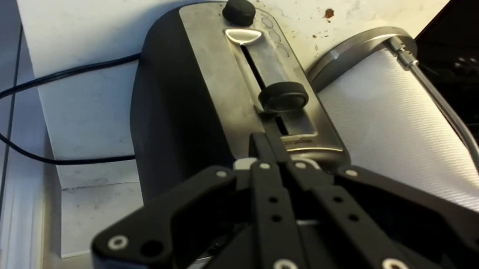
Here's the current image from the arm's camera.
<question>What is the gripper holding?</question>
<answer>The gripper doesn't clearly appear to be holding anything.</answer>
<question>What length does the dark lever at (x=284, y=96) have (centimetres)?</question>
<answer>3.2cm.</answer>
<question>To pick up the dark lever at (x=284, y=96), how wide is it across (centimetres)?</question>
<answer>2.2cm.</answer>
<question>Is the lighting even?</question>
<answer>No, the white surfaces are bright while the black gripper and the top right corner are very dark.</answer>
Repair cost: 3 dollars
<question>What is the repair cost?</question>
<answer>3 dollars</answer>
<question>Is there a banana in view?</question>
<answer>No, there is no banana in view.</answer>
